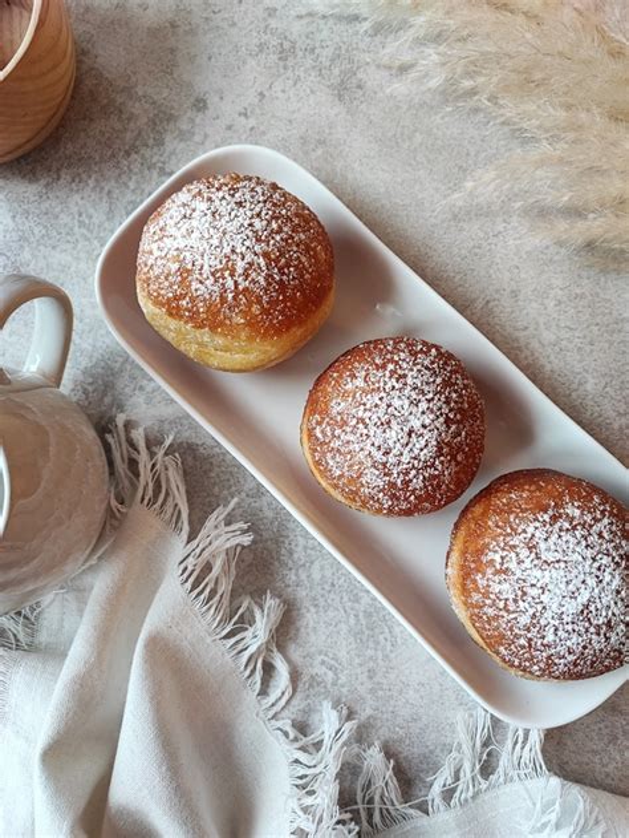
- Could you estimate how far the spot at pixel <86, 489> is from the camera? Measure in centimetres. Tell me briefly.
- The camera is separated from the spot at pixel <86, 489> by 53.6 centimetres.
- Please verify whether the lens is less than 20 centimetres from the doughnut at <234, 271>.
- Nope.
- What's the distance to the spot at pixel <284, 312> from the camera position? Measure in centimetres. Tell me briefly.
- The z-distance from the camera to the spot at pixel <284, 312> is 52.8 centimetres.
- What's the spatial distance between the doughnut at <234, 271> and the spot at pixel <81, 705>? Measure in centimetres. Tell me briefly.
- The distance from the doughnut at <234, 271> to the spot at pixel <81, 705> is 18.9 centimetres.
